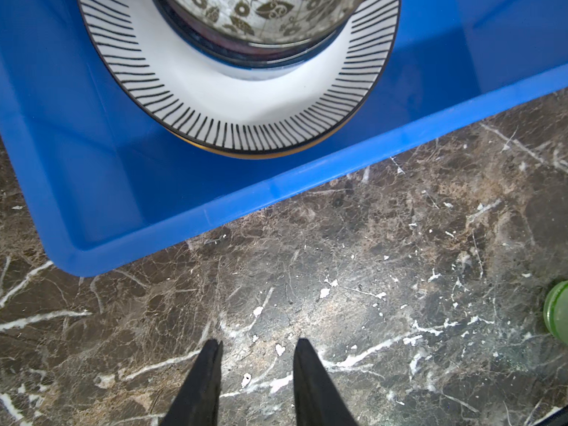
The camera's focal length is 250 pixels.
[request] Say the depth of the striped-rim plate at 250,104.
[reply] ~178 mm.
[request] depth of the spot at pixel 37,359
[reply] ~179 mm.
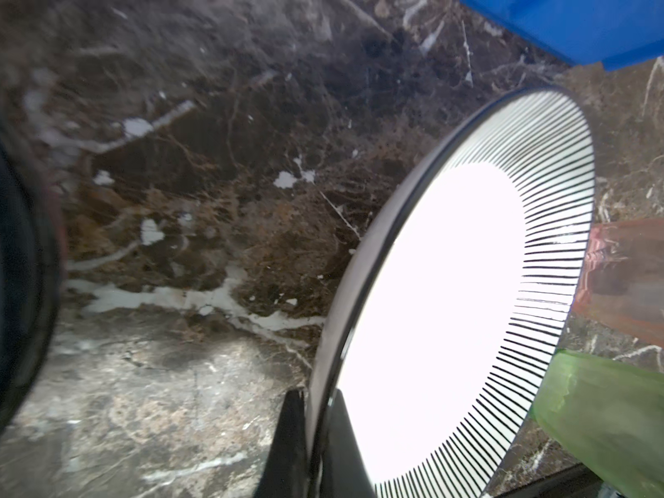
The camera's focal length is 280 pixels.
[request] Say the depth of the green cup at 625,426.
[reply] ~177 mm.
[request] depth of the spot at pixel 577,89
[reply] ~222 mm.
